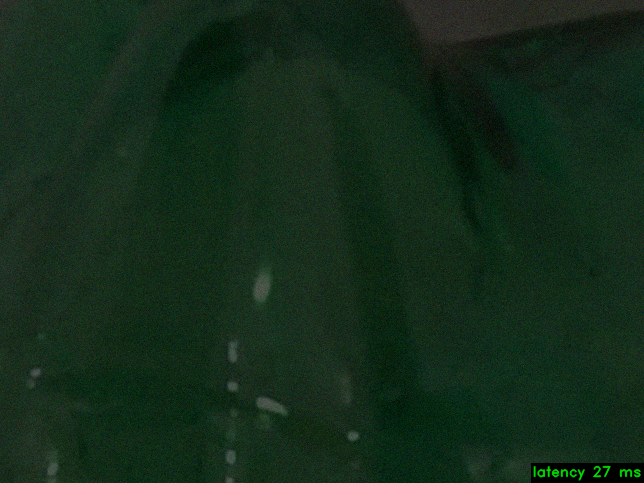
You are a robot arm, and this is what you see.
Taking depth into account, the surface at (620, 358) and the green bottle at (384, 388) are 1.5 cm apart.
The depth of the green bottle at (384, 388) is 6.0 cm.
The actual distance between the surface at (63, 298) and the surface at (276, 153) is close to 1.7 cm.
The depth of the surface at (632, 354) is 6.3 cm.
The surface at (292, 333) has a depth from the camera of 6.0 cm.
